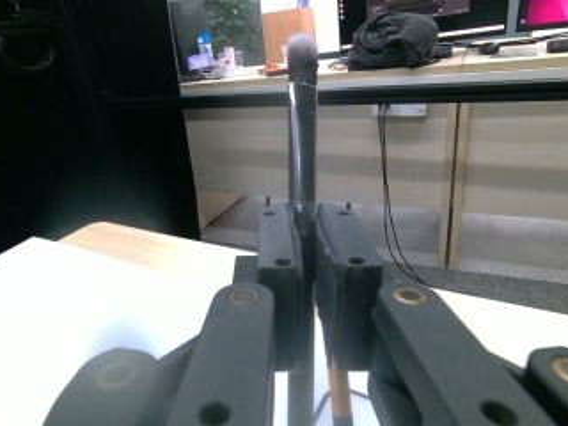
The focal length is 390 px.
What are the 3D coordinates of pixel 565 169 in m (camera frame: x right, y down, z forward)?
(0.831, -0.129, 1.165)

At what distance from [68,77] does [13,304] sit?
4.077ft

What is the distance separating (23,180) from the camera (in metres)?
1.295

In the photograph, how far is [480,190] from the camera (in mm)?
1318

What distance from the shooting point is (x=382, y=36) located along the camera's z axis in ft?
4.012

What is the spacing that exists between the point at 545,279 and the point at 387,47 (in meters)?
0.986

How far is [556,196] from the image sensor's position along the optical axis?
3.973 feet

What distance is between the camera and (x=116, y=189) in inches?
58.72

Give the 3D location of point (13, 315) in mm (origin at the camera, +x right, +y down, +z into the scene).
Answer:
(-278, 105, 383)

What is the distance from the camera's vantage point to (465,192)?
1.337m

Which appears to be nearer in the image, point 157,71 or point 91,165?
point 157,71

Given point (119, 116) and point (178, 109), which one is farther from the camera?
point (119, 116)

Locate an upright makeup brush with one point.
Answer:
(302, 114)

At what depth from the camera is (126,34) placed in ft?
4.169

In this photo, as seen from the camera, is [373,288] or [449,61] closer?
[373,288]

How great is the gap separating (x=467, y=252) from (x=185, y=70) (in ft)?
4.899

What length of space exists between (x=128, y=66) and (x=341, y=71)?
73.9 centimetres

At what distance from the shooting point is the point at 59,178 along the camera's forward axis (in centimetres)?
142.2
